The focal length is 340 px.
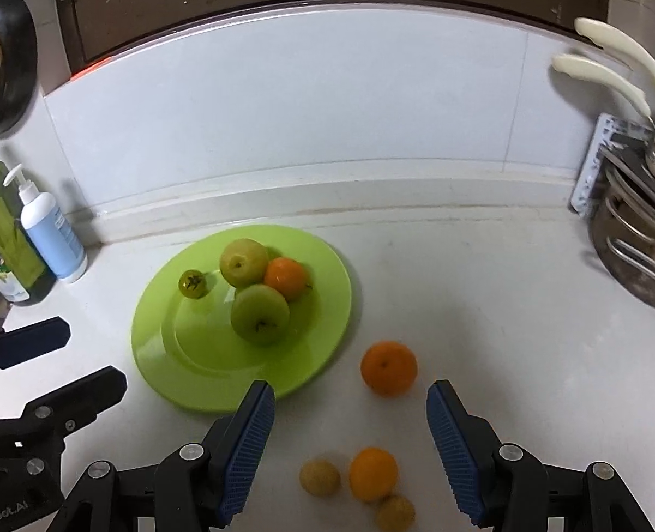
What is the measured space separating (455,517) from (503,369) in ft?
0.432

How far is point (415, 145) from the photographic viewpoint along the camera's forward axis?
14.87 inches

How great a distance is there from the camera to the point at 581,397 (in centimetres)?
21.7

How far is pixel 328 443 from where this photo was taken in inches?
8.76

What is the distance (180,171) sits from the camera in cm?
38.8

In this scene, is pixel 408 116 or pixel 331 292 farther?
pixel 408 116

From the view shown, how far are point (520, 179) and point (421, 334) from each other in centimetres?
27.0

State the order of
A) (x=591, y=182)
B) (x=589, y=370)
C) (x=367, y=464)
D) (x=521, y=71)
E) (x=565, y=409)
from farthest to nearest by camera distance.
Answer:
1. (x=591, y=182)
2. (x=521, y=71)
3. (x=589, y=370)
4. (x=565, y=409)
5. (x=367, y=464)

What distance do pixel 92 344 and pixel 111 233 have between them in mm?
191

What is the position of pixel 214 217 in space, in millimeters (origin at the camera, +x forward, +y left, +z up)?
(422, 148, 65)

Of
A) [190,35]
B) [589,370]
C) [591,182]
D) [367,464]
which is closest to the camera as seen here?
[367,464]

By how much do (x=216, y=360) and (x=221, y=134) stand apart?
25.1 centimetres

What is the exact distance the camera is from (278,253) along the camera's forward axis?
0.355 m

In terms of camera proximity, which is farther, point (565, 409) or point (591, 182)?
point (591, 182)

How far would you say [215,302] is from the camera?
324 millimetres

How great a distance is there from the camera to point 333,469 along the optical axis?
0.192 meters

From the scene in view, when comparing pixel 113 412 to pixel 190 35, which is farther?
pixel 190 35

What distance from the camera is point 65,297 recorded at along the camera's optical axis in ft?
1.195

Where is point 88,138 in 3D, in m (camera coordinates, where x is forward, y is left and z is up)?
(0.334, 0.313, 0.173)

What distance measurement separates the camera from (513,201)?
1.340 feet

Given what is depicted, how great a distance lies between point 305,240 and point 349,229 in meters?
0.065

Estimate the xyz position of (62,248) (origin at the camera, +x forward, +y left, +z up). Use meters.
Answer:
(0.351, 0.358, 0.034)

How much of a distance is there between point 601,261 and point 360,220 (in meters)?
0.324
